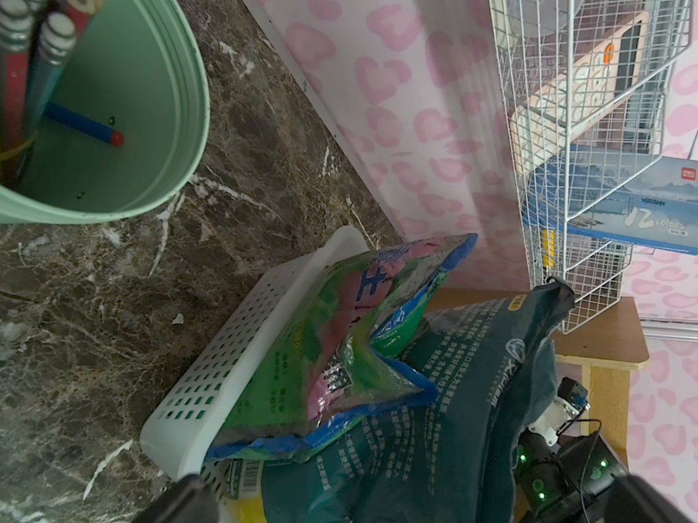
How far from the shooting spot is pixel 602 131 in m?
0.440

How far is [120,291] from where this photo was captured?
0.335m

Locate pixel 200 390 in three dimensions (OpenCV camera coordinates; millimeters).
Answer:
(-106, 89, 327)

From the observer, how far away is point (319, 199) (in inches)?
21.35

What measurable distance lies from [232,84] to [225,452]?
308 mm

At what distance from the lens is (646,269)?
27.92 inches

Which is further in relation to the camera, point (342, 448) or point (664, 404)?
point (664, 404)

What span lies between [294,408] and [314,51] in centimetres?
39.7

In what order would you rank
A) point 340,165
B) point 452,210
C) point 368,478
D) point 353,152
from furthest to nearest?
point 452,210 > point 353,152 > point 340,165 > point 368,478

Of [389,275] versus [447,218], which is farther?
[447,218]

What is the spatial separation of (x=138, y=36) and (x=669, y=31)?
38.9 cm

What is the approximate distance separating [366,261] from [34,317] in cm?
20.9

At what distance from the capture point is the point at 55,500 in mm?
301

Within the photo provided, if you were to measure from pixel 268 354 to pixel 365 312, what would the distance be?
3.23 inches

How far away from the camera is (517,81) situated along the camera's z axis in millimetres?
310

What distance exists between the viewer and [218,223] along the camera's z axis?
40.9cm

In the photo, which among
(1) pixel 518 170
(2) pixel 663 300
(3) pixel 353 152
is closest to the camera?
(1) pixel 518 170

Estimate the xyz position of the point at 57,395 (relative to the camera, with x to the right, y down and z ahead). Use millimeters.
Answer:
(-185, 81, 301)

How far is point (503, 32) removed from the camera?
0.891 feet

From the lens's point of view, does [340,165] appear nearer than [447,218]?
Yes

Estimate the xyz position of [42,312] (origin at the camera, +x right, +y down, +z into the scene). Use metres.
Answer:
(-0.189, 0.030, 0.294)

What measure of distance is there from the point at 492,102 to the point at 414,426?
15.13 inches

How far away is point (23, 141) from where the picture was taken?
208 millimetres
